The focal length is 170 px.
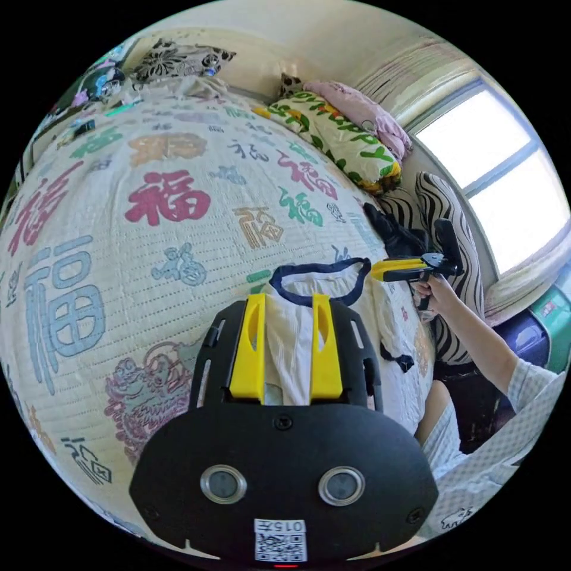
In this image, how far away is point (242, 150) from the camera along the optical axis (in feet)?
1.268

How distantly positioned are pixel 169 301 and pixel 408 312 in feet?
2.455

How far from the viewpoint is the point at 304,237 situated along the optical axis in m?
0.350

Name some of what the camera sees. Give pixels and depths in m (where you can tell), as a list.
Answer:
- printed quilt (147, 196)
- green-printed pillow (333, 136)
- cream quilted cover (179, 250): 0.206 m

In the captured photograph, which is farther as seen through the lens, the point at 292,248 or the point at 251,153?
the point at 251,153

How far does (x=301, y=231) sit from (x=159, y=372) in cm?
35.4

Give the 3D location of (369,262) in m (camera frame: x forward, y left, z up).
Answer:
(0.422, -0.223, 0.081)

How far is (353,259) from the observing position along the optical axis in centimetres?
41.6

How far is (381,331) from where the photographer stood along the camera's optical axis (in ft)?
1.236

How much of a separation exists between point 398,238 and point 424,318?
409 millimetres

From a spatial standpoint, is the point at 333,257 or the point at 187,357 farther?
the point at 333,257

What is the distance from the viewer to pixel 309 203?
0.423 meters

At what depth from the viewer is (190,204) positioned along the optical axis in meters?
0.239

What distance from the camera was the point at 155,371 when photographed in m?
0.140

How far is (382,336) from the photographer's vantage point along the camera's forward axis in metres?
0.373

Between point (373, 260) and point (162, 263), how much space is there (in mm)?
560

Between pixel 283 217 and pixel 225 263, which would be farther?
pixel 283 217

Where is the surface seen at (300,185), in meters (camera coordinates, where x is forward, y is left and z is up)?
(0.444, -0.035, 0.320)
